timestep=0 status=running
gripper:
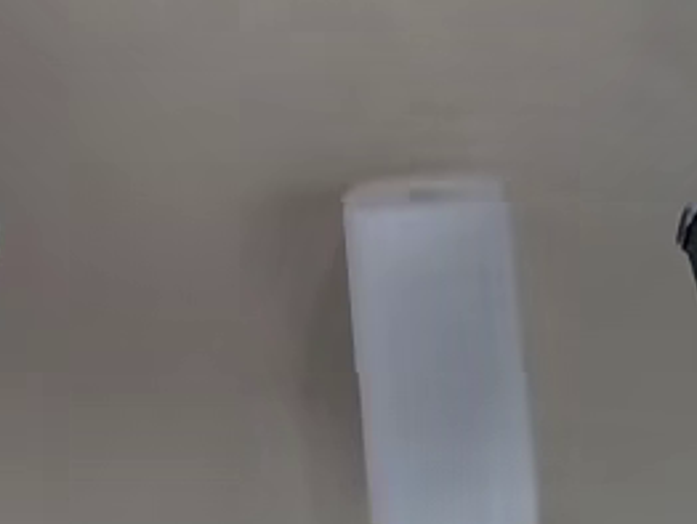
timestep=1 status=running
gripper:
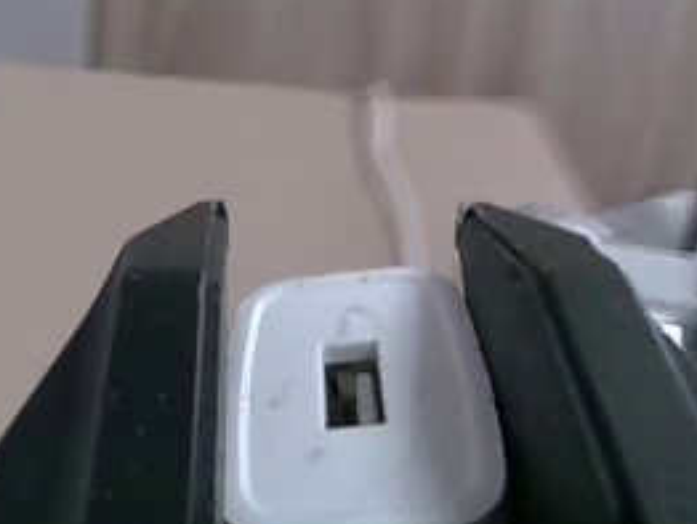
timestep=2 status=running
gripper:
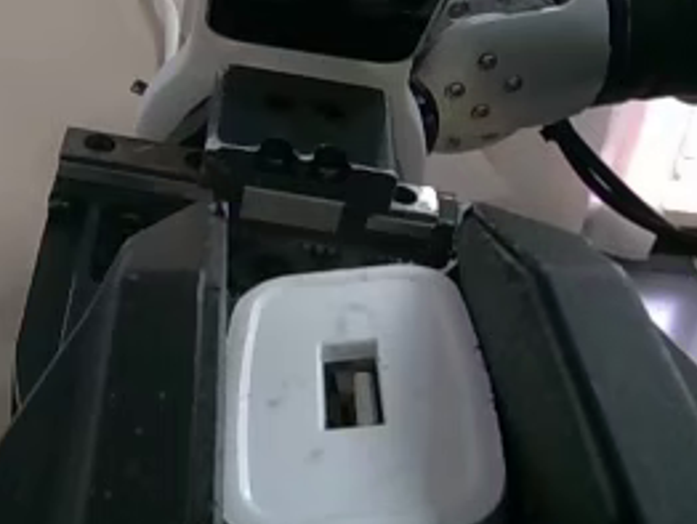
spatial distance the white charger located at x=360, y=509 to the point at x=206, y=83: 143 mm.
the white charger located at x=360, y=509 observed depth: 74 mm.
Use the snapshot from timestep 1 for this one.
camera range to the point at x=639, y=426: 67 mm.
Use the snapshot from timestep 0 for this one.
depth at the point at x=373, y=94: 158 mm.
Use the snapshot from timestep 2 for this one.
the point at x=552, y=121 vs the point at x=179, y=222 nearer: The point at x=179, y=222.
